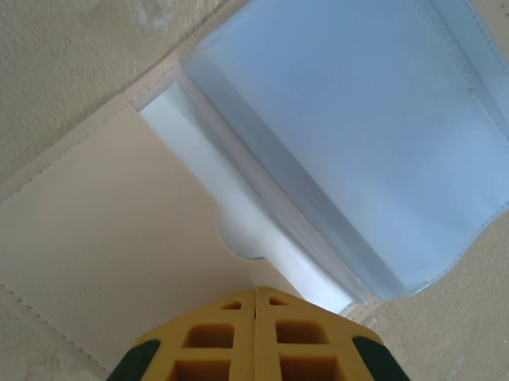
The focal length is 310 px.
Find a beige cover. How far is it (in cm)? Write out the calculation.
Position in the image: (114, 250)
Edge pixels: (45, 331), (205, 191)
Size in pixels = √((205 - 45)² + (331 - 191)²) = 213 px
True size ≈ 6.9 cm
Distance = focal length · true size / size in pixels = 310 · 6.9 / 213 = 10.0 cm
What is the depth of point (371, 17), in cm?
8.3
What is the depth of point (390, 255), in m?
0.093
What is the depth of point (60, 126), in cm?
8.9
